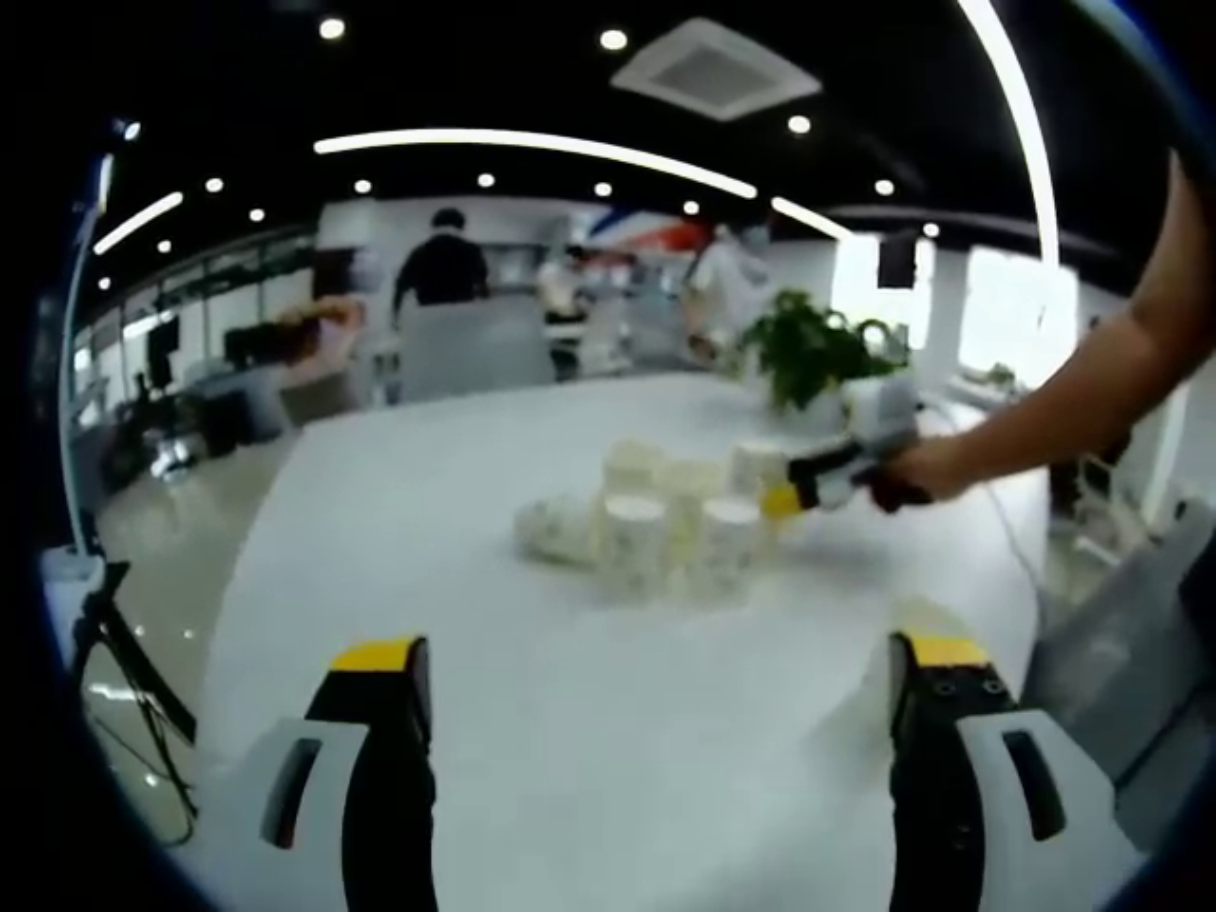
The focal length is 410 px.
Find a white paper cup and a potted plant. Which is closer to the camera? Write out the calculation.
White paper cup: pixel (631, 546), depth ≈ 31.9 cm
Potted plant: pixel (808, 350), depth ≈ 73.2 cm
Compare the depths: 31.9 < 73.2
Answer: white paper cup
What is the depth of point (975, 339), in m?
3.436
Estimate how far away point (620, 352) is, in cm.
277.2
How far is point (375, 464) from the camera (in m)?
0.564
